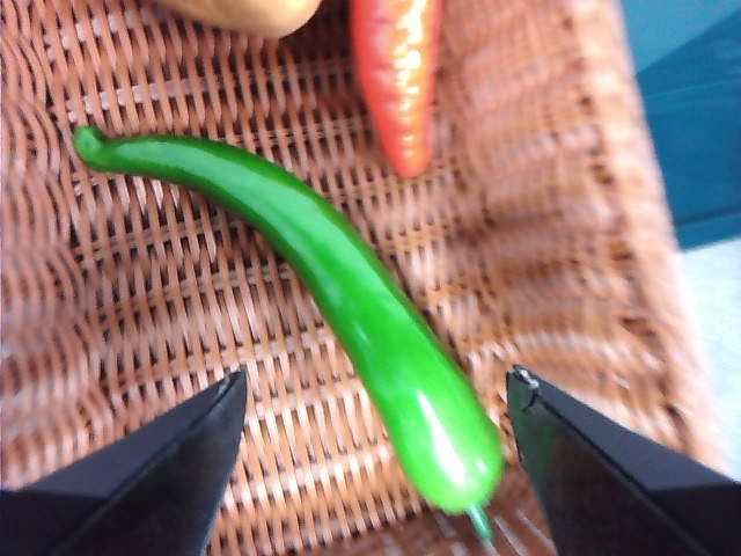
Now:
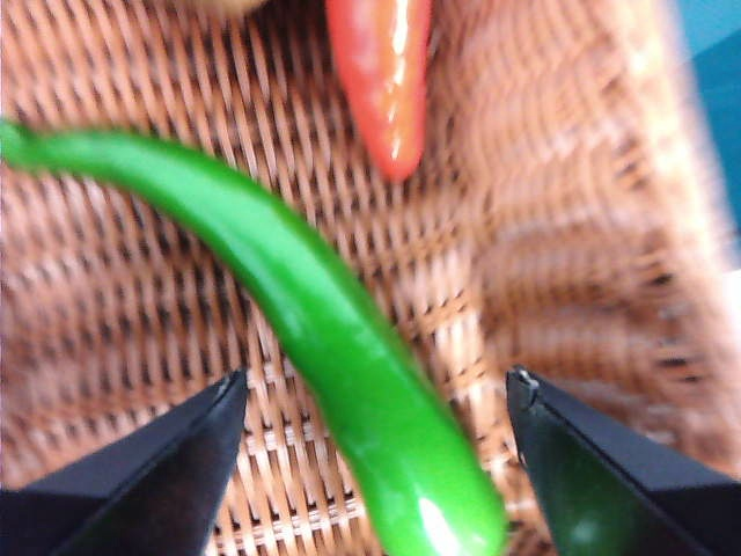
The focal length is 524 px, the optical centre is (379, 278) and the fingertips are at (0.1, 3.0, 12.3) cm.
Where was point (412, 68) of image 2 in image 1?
[424, 84]
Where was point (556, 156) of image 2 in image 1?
[541, 158]
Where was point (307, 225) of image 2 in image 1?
[340, 213]
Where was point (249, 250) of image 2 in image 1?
[296, 235]
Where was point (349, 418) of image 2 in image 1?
[379, 370]
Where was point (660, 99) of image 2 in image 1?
[623, 113]
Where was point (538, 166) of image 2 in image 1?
[526, 166]
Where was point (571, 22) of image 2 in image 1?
[555, 47]
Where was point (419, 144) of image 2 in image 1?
[428, 148]
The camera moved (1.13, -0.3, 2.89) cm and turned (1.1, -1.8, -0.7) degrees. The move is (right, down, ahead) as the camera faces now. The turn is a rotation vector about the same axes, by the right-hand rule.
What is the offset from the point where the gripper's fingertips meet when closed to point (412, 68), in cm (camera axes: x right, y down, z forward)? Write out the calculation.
Match in image 1: (424, 84)
Lens distortion: small
Without the rotation = (424, 84) rotated by (-1.1, 1.8, 0.7) degrees = (443, 95)
Parallax in x = 443 - 412 = 31 px
Pixels from centre = 443 - 379 = 64 px
Depth = (focal length · move right - pixels from centre · move ahead) / parallax = (524 · 1.13 - 64 · 2.89) / 31 = (592.12 - 184.96) / 31 = 407.16 / 31 = 13.1 cm
Right of the camera = (x - centre x) · depth / focal length = (412 - 379) · 13.1 / 524 = 0.8 cm
Down from the camera = (y - centre y) · depth / focal length = (68 - 278) · 13.1 / 524 = -5.2 cm
From the fingertips = (right, down, depth) - fingertips = (0.8, -5.2, 13.1) - (0.1, 3.0, 12.3) = (0.7, -8.2, 0.8) cm
Would the fingertips close on that exact spot? no
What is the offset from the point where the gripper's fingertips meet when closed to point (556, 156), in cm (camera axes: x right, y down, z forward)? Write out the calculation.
Match in image 1: (541, 158)
Lens distortion: small
Without the rotation = (541, 158) rotated by (-1.1, 1.8, 0.7) degrees = (560, 169)
Parallax in y = 169 - 156 = 13 px
Pixels from centre = 169 - 278 = -109 px
Depth = (focal length · move down - pixels from centre · move ahead) / parallax = (524 · (-0.3) - (-109) · 2.89) / 13 = (-157.2 - (-315.01)) / 13 = 157.81 / 13 = 12.1 cm
Right of the camera = (x - centre x) · depth / focal length = (556 - 379) · 12.1 / 524 = 4.1 cm
Down from the camera = (y - centre y) · depth / focal length = (156 - 278) · 12.1 / 524 = -2.8 cm
From the fingertips = (right, down, depth) - fingertips = (4.1, -2.8, 12.1) - (0.1, 3.0, 12.3) = (4.0, -5.8, -0.2) cm
Would the fingertips close on that exact spot? no
